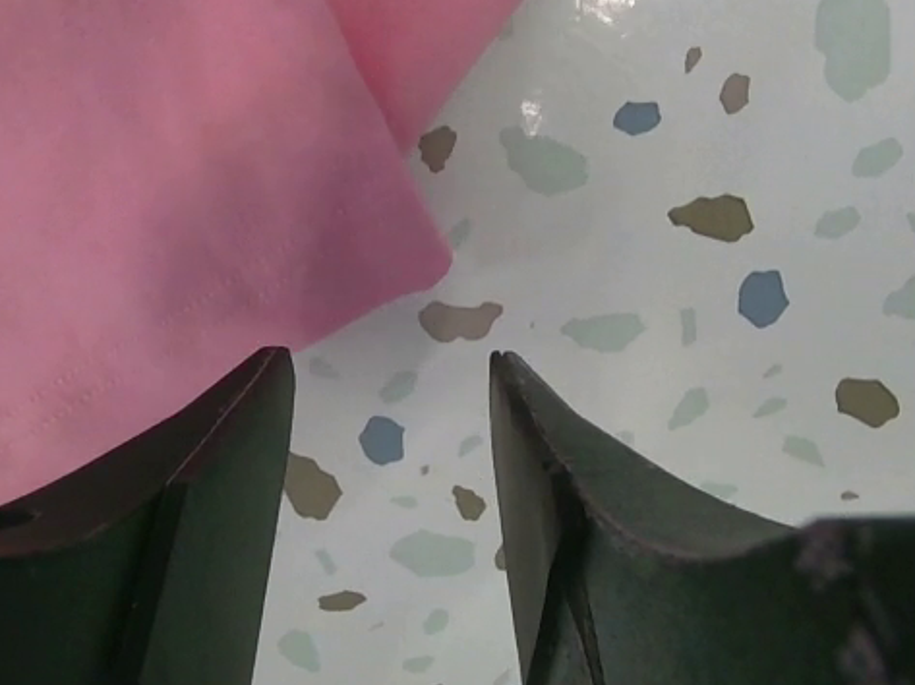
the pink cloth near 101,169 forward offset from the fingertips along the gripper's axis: 3.7 centimetres
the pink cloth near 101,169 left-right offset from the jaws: 6.1 centimetres to the left
